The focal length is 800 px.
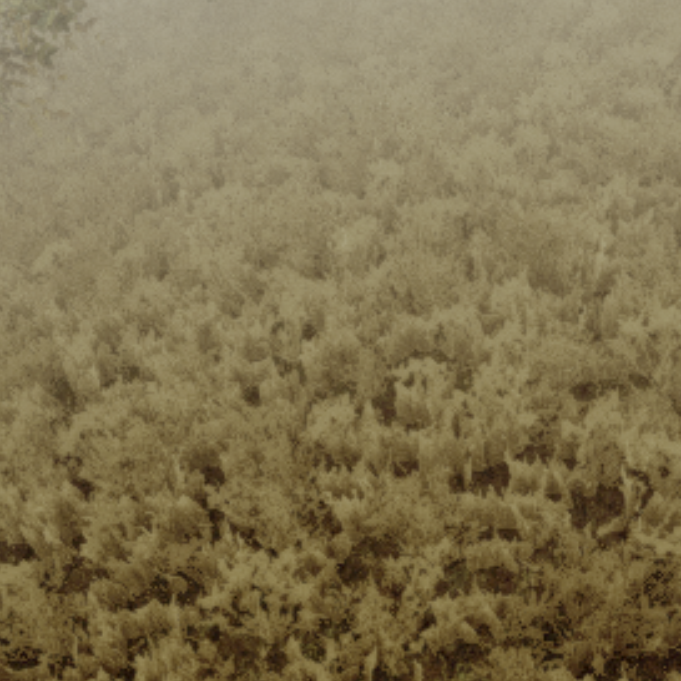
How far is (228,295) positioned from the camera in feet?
24.1

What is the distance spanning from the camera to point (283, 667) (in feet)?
14.4

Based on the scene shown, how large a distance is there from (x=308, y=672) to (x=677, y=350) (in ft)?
10.4

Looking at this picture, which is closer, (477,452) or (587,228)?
(477,452)

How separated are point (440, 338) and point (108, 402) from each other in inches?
106

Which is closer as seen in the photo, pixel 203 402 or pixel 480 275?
pixel 203 402

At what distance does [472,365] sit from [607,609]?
2435 millimetres

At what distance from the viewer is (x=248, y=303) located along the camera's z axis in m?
6.98

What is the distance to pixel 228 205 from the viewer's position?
818 centimetres

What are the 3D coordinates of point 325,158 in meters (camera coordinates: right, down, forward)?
(-0.21, -1.96, 8.91)

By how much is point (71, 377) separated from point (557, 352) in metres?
3.81

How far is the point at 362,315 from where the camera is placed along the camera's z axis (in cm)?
654

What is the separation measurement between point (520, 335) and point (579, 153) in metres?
2.43

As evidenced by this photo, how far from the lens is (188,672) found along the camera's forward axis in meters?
4.31

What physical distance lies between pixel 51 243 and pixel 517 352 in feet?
17.2

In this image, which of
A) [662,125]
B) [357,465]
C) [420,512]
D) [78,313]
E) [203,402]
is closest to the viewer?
[420,512]

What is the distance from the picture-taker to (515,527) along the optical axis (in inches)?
192

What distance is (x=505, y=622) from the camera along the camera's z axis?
4.30 meters

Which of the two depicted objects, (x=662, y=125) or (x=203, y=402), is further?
(x=662, y=125)

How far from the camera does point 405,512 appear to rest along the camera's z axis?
15.3 feet

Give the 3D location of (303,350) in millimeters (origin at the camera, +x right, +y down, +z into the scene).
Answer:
(-315, 94, 6155)

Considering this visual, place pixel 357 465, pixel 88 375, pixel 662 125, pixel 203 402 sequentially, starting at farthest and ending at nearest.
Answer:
pixel 662 125 > pixel 88 375 > pixel 203 402 > pixel 357 465

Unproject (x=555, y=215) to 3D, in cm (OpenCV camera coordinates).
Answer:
(155, -90, 622)
